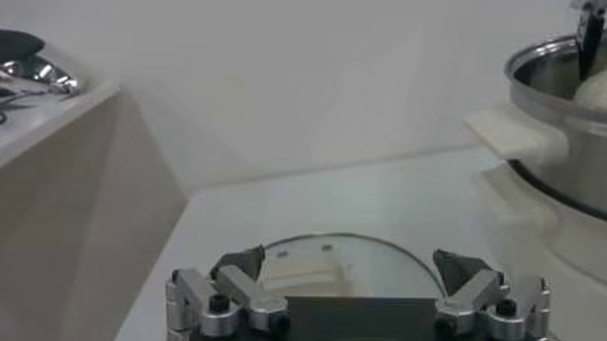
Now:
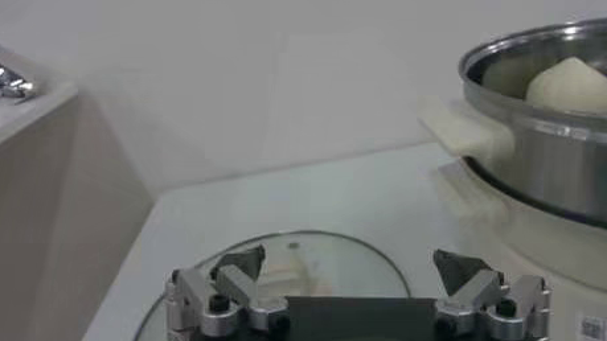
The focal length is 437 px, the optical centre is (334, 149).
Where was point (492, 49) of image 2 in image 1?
[540, 52]
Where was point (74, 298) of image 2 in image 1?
[107, 292]
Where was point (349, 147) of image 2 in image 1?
[382, 151]
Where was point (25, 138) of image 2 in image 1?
[68, 133]
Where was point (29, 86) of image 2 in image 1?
[74, 83]
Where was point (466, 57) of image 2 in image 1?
[512, 58]
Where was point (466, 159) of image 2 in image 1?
[511, 162]
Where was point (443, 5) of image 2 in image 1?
[483, 9]
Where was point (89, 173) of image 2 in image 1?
[126, 170]
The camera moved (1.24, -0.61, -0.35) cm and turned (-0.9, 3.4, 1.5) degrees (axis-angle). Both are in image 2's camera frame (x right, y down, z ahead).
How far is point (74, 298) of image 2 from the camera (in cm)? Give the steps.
Same point in image 1: (107, 292)
Lens distortion: small
Corrected for the turn = (107, 292) rotated by (0.9, -3.4, -1.5) degrees = (78, 295)
Disparity in x = 78 - 74 = 4 px, too small to triangulate
Depth ≈ 82.5 cm
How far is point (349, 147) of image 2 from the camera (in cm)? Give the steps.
Same point in image 1: (382, 151)
Lens distortion: small
Corrected for the turn = (382, 151) rotated by (0.9, -3.4, -1.5) degrees = (356, 143)
Disparity in x = 356 - 349 = 7 px, too small to triangulate
Depth ≈ 74.0 cm
